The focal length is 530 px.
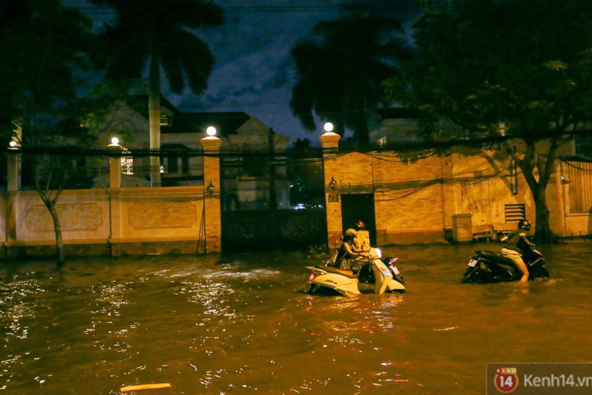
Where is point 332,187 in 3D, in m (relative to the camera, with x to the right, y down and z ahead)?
(1.23, -0.34, 18.07)

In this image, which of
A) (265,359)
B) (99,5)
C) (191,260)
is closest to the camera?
(265,359)

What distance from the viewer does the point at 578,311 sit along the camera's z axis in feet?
25.2

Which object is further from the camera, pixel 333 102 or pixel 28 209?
pixel 333 102

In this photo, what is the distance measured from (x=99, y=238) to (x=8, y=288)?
19.3ft

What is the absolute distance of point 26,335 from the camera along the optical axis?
7.25 m

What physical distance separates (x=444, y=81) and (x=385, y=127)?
15233 mm

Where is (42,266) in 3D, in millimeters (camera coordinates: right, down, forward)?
(-7520, 2041, 15559)

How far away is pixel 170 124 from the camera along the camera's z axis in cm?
3245

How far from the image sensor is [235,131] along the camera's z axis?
109 feet

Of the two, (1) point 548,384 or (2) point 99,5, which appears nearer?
(1) point 548,384

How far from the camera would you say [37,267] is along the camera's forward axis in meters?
15.3

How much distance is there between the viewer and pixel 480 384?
4.84 meters

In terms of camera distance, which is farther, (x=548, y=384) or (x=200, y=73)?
(x=200, y=73)

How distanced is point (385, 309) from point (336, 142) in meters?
10.6

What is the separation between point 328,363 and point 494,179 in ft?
48.8

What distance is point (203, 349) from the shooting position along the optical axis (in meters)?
6.34

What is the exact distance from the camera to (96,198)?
17.5 meters

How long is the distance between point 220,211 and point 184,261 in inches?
97.2

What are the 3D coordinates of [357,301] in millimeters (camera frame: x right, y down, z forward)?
(1018, 1703, 8779)

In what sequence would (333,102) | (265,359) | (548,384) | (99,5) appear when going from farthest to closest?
(333,102), (99,5), (265,359), (548,384)

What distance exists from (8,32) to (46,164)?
14.7 feet

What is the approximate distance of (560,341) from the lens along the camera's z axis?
6136 millimetres
